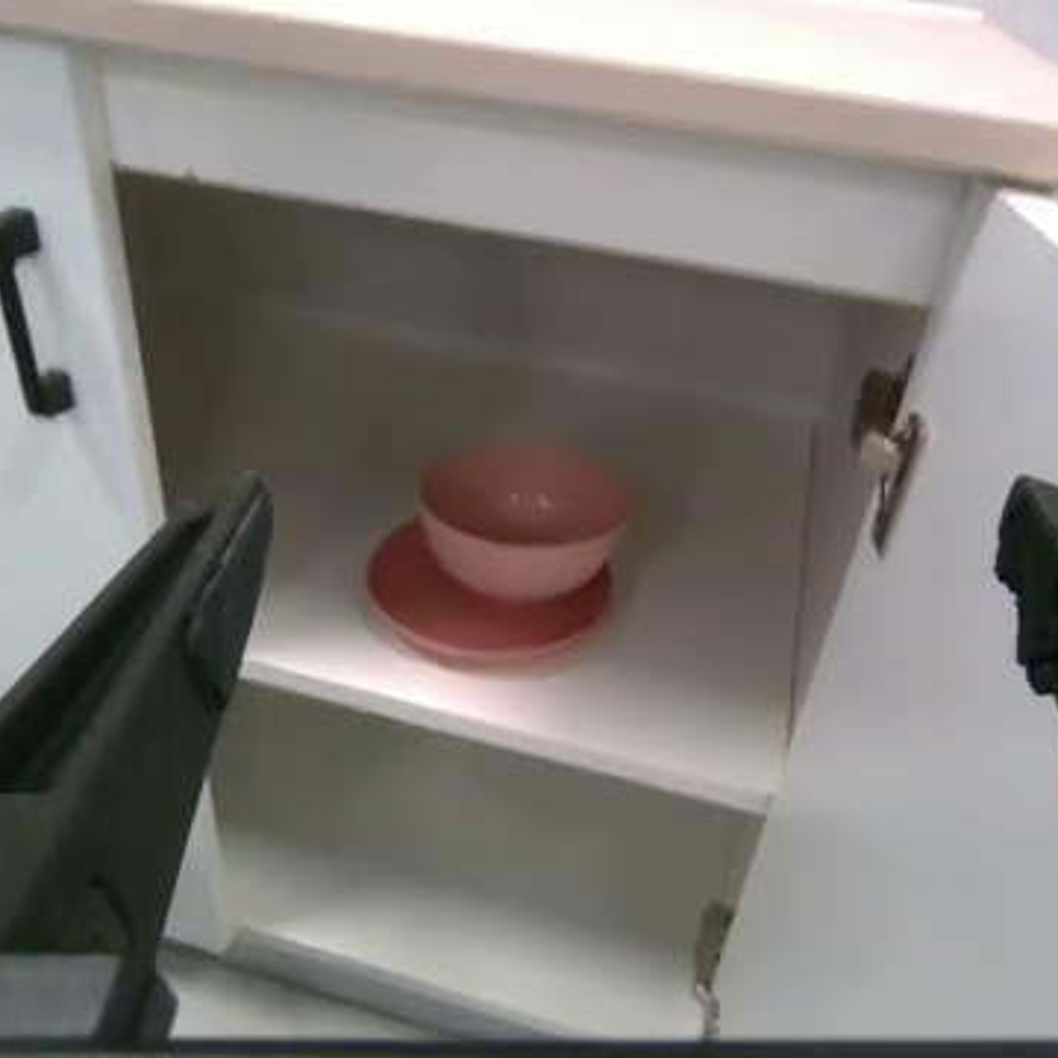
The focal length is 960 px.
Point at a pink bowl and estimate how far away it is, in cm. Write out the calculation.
Position in the image: (524, 504)
Edges: (424, 523), (624, 523)
Span in pixels = 624 - 424 = 200 px
Real span ≈ 12.8 cm
Distance from the camera = focal length · real span / span in pixels = 960 · 12.8 / 200 = 61.4 cm
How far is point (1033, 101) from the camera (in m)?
0.32
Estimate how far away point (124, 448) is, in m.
0.49
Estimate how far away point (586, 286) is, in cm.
84.6
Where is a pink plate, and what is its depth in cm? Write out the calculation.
Position in the image: (471, 630)
Edges: (370, 575), (592, 631)
Span in pixels = √((592 - 370)² + (631 - 575)²) = 229 px
Real span ≈ 14.8 cm
Distance from the camera = focal length · real span / span in pixels = 960 · 14.8 / 229 = 62.0 cm
